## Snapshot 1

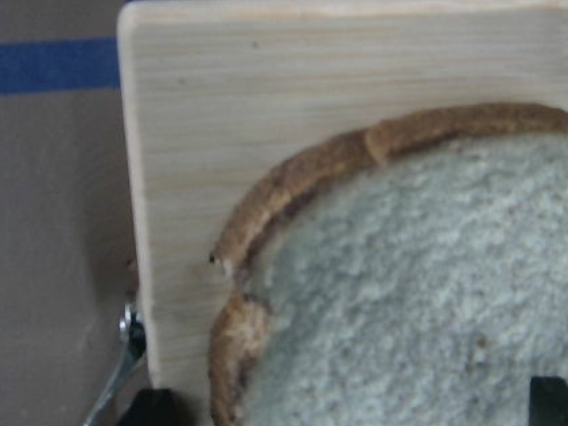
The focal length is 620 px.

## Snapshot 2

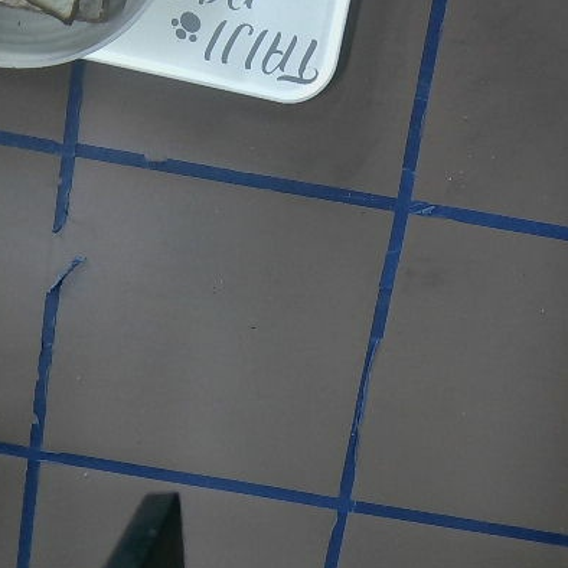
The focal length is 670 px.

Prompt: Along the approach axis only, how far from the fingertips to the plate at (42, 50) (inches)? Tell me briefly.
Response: Looks like 10.2 in.

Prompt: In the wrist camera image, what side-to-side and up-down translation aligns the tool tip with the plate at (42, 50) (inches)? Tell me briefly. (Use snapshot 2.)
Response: 7.4 in left and 6.5 in up, then it's aligned.

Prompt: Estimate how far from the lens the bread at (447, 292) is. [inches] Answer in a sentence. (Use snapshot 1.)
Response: I'd say 5.1 in.

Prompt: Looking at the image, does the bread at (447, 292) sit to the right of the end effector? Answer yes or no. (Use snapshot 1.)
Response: Yes.

